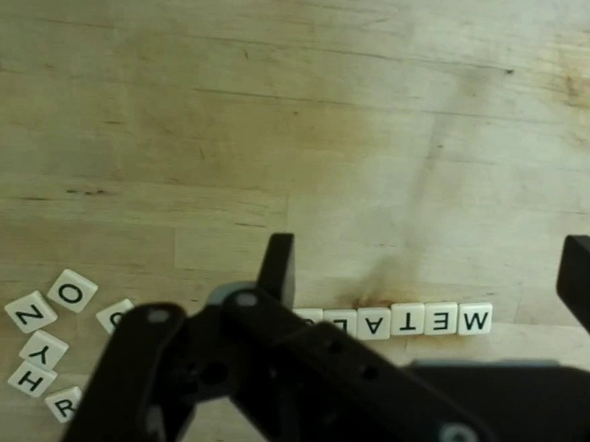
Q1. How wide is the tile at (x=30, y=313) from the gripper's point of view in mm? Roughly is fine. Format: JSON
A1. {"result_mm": 21}

